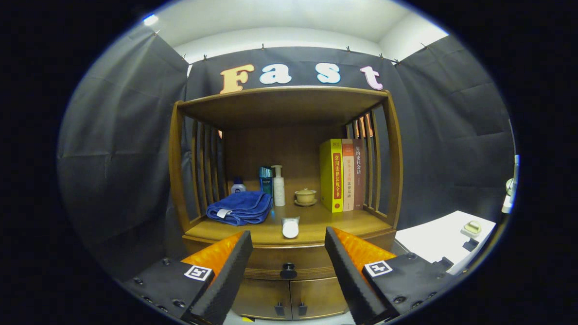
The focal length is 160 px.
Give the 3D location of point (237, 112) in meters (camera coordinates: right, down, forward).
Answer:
(-0.160, -0.183, 0.464)

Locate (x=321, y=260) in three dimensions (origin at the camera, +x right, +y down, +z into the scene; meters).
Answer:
(0.076, 0.256, 0.295)

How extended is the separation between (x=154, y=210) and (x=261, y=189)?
60.8 cm

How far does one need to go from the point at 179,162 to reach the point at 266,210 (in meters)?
0.296

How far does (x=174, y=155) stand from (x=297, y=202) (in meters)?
0.461

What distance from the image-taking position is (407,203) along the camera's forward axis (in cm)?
81.9

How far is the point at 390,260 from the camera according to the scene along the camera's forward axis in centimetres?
6.2

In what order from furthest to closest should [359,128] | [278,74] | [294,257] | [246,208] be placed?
[278,74], [359,128], [246,208], [294,257]

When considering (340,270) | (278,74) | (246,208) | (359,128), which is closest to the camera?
(340,270)

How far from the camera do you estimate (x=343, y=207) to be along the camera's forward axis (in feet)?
1.634

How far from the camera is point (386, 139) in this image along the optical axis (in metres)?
0.801

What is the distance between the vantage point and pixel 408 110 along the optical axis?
2.786ft

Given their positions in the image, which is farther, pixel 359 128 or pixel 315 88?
pixel 359 128

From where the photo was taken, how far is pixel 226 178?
2.174ft

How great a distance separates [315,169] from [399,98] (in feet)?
2.998

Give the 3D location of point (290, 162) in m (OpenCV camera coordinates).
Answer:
(0.008, 0.000, 0.674)

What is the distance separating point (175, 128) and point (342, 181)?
1.762ft

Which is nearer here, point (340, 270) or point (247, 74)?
point (340, 270)

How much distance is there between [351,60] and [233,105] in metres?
1.050

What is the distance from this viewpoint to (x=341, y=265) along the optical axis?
0.261 feet

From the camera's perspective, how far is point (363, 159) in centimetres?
51.5

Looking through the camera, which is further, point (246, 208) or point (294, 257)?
point (246, 208)

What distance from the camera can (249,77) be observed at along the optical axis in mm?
884
